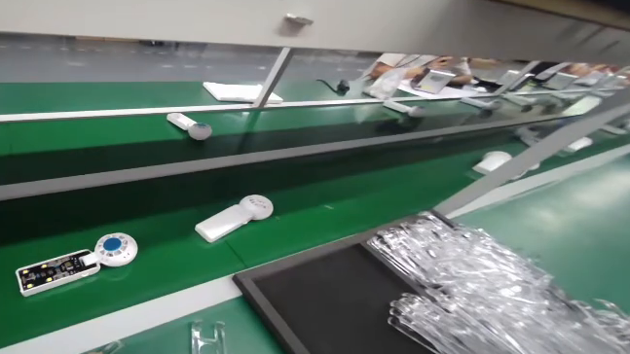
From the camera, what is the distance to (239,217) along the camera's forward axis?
1.931ft

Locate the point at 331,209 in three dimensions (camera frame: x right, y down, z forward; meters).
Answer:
(0.032, 0.099, 0.827)

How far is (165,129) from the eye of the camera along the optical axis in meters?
0.792

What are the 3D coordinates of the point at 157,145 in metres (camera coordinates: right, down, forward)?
(-0.387, -0.111, 0.745)

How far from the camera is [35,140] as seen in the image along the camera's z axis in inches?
21.33

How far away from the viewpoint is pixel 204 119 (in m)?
1.072

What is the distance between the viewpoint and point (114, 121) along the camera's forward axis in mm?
712

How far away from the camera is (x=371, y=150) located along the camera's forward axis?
4.052ft

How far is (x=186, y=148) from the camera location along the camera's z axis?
82.1cm

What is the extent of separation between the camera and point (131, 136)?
0.708 metres

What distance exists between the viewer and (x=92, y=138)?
0.633 metres
